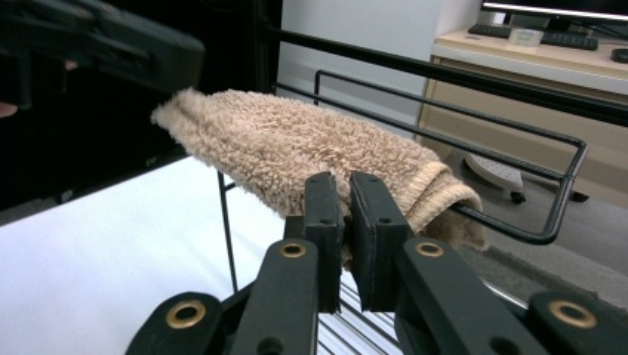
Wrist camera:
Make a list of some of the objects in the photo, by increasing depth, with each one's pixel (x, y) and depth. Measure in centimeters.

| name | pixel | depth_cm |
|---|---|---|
| wooden desk | [603, 176] | 104.8 |
| black keyboard | [550, 39] | 116.7 |
| black metal rack | [265, 37] | 141.1 |

